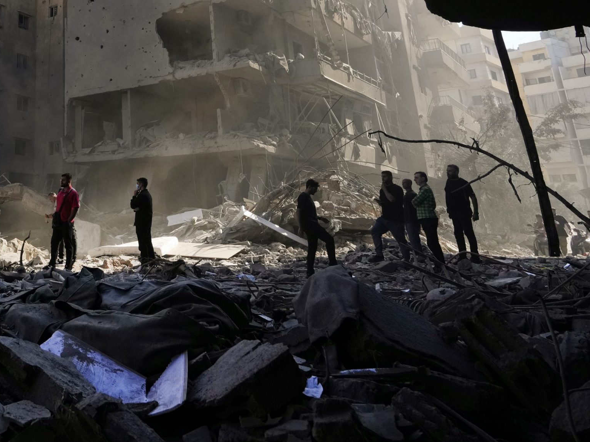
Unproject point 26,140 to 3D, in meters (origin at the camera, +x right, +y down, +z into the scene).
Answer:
(-16.74, -5.01, 26.53)

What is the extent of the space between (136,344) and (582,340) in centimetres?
239

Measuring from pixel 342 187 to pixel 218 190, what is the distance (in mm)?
7891

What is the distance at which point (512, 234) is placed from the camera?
25290 millimetres

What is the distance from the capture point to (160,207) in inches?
773

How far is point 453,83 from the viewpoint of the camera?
37732 mm

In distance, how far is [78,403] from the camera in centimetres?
168

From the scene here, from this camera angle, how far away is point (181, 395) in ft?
6.21

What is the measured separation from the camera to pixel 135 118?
66.0 feet

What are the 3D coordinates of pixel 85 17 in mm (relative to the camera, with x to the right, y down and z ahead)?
(-9913, -9665, 20219)

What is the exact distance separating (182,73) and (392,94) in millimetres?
15522

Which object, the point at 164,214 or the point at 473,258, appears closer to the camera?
the point at 473,258

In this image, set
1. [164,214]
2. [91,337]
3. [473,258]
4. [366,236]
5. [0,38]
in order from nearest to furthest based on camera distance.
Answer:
[91,337], [473,258], [366,236], [164,214], [0,38]

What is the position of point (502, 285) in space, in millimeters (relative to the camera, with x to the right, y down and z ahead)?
(2062, 644, 4375)

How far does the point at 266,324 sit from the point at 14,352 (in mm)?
1722

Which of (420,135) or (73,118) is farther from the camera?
(420,135)

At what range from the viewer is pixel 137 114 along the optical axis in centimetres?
2026

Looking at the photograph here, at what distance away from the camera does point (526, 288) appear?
3368 millimetres

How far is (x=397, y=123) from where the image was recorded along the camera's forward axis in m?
28.9

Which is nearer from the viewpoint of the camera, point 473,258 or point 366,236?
point 473,258

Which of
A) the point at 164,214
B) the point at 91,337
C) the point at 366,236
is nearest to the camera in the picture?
the point at 91,337

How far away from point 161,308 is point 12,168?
28.5m

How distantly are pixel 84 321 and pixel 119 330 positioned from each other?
319 millimetres
